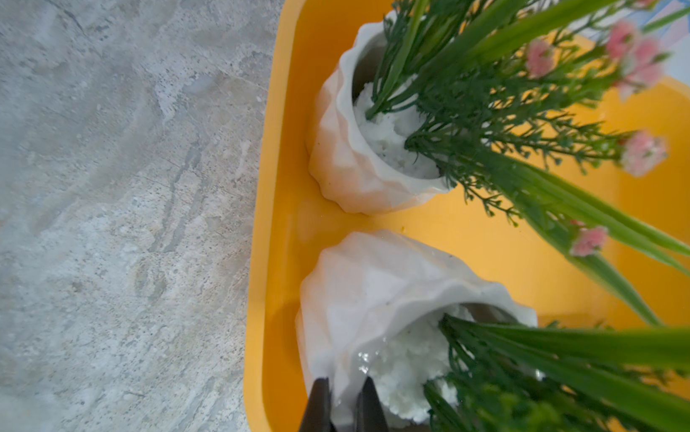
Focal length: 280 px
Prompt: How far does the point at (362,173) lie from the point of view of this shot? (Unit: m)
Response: 0.143 m.

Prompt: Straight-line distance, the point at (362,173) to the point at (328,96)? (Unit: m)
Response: 0.039 m.

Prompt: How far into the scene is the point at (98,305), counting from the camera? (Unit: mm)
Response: 162 mm.

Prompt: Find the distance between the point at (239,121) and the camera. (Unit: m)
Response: 0.193 m.

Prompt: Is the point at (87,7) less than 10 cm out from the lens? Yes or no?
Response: No.

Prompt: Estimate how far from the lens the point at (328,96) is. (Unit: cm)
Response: 14.2 cm.

